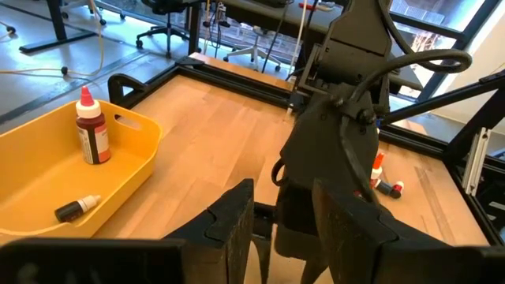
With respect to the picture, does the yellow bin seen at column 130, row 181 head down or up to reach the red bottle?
up
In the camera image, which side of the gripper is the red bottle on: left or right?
left
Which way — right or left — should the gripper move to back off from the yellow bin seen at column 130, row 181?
right
